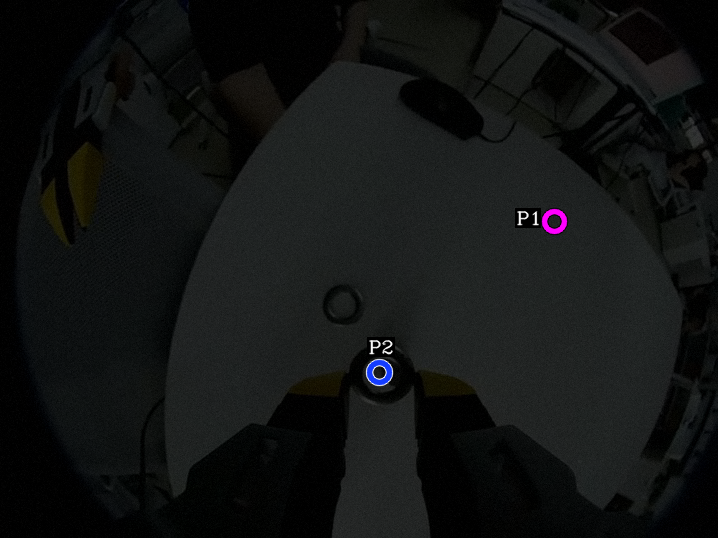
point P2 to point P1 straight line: 270 millimetres.
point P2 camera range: 197 millimetres.
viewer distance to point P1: 232 millimetres.
